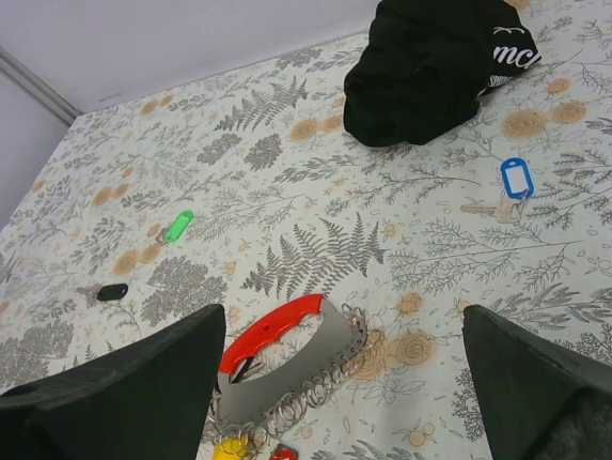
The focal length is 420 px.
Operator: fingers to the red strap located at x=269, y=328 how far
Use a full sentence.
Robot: The gap from the gripper tips to the red strap located at x=269, y=328 is around 24.9 centimeters.
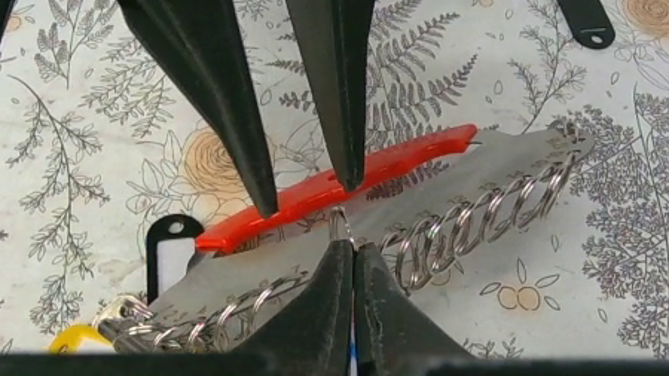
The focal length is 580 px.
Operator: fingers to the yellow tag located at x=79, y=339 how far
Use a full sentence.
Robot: The gap from the gripper tips to the yellow tag located at x=79, y=339 is around 11.1 centimeters.
